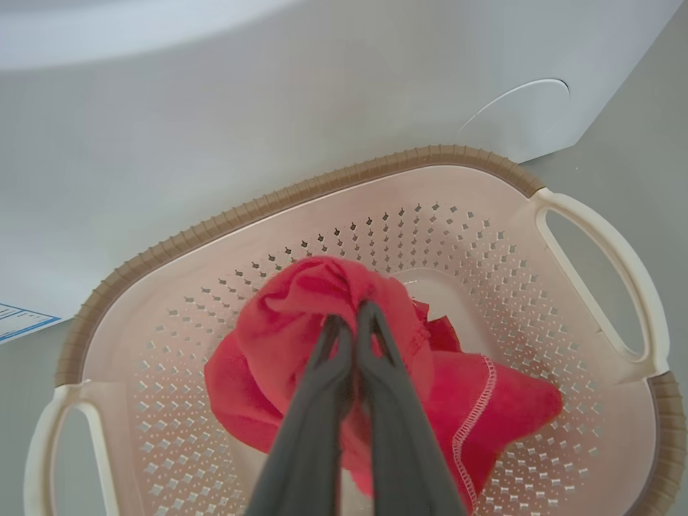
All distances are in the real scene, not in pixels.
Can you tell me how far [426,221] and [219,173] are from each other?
0.427 ft

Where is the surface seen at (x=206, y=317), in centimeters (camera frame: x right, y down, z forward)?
(-9.1, 4.0, 24.0)

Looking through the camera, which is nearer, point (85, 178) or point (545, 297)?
point (85, 178)

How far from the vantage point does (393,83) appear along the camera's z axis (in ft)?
0.56

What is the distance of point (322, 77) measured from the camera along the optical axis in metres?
0.15

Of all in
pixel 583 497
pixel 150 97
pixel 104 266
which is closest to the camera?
pixel 150 97

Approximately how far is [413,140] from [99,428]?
0.24 metres

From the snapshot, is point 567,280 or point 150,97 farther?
point 567,280

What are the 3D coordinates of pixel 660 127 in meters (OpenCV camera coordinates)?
(0.339, -0.140, 0.341)

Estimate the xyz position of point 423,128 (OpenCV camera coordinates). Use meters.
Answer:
(0.049, -0.080, 0.212)

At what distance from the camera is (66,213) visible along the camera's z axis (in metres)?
0.17

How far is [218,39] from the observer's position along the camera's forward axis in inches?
4.95

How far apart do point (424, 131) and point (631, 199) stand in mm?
251

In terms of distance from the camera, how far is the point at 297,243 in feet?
0.72

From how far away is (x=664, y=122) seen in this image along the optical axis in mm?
343

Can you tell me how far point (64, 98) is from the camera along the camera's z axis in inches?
4.90

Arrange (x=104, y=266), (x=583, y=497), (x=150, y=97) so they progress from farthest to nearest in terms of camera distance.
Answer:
(x=104, y=266) → (x=583, y=497) → (x=150, y=97)

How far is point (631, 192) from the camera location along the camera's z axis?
32.0 cm

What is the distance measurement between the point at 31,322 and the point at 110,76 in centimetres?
21.3

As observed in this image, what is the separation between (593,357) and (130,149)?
251 millimetres

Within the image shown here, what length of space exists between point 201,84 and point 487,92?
6.26 inches

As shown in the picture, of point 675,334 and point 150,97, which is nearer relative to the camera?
point 150,97

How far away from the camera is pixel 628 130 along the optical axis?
1.127 feet
